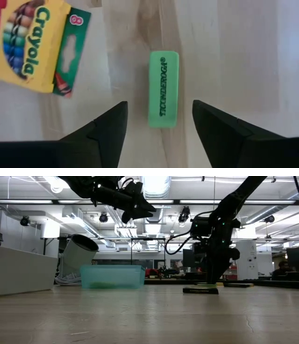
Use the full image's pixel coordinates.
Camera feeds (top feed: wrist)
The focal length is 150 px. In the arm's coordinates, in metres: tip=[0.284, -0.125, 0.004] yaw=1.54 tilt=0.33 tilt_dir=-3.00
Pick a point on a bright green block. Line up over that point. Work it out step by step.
Bright green block: pixel (163, 88)
Where the gripper would land: (162, 108)
Gap right in the picture ~ 0.001 m
Gap up in the picture ~ 0.014 m
Picture right, in the arm's axes = (cos(yaw), sin(yaw)) = (cos(1.54), sin(1.54)) = (0.031, 1.000)
Picture up, in the arm's axes = (-sin(yaw), cos(yaw)) = (-1.000, 0.031)
Move = gap right * picture right + gap up * picture up = 0.001 * (0.031, 1.000) + 0.014 * (-1.000, 0.031) = (-0.014, 0.001) m
Goal = tip + move = (0.284, -0.125) + (-0.014, 0.001) = (0.270, -0.124) m
Length of the move = sqrt((-0.014)**2 + 0.001**2) = 0.014 m
Lined up already (within 0.02 m)? 0.014 < 0.02, so yes
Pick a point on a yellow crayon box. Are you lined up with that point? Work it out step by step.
Yellow crayon box: pixel (35, 44)
Where the gripper would land: (162, 108)
Gap right in the picture ~ -0.093 m
Gap up in the picture ~ 0.046 m
Picture right, in the arm's axes = (cos(yaw), sin(yaw)) = (cos(1.54), sin(1.54)) = (0.031, 1.000)
Picture up, in the arm's axes = (-sin(yaw), cos(yaw)) = (-1.000, 0.031)
Move = gap right * picture right + gap up * picture up = -0.093 * (0.031, 1.000) + 0.046 * (-1.000, 0.031) = (-0.049, -0.092) m
Goal = tip + move = (0.284, -0.125) + (-0.049, -0.092) = (0.235, -0.217) m
Length of the move = sqrt((-0.049)**2 + (-0.092)**2) = 0.104 m
Lined up (within 0.02 m)? 0.104 >= 0.02, so no
